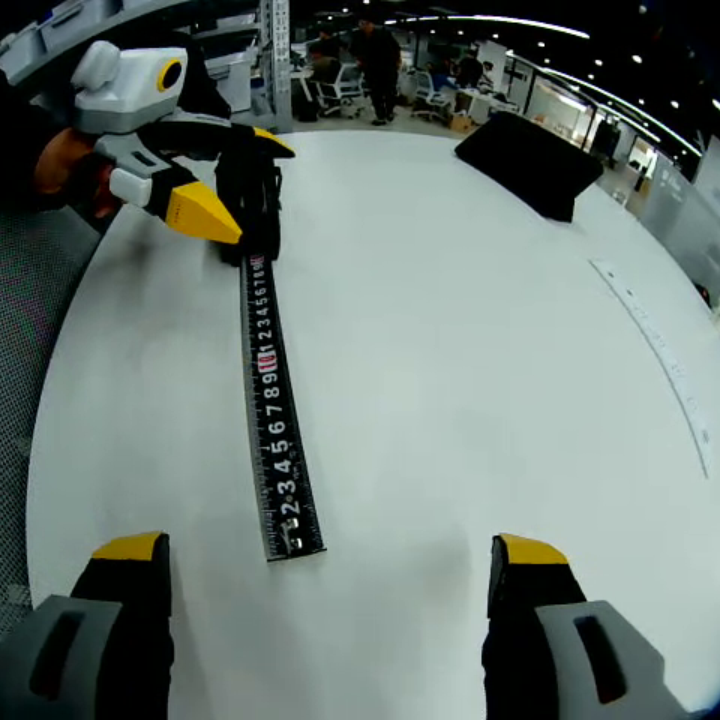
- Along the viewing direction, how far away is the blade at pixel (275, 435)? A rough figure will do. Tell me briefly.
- Approximately 15 centimetres.
